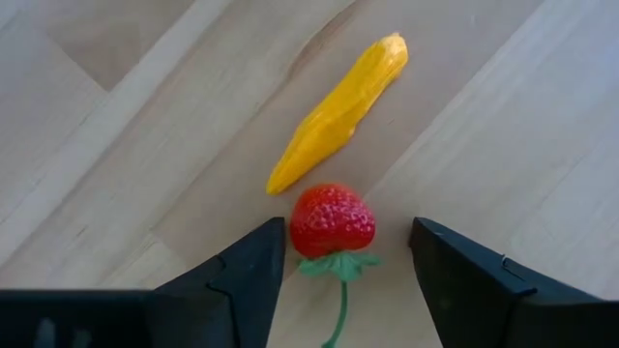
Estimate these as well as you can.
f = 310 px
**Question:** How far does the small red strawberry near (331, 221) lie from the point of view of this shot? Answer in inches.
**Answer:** 3.5 in

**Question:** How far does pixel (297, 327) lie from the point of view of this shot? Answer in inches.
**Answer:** 3.8 in

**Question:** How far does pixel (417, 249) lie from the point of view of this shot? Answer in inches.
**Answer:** 3.8 in

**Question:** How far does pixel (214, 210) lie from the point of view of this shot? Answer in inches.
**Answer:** 3.9 in

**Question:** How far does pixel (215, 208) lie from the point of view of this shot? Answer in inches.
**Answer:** 3.9 in

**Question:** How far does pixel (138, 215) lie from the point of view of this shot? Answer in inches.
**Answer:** 3.9 in

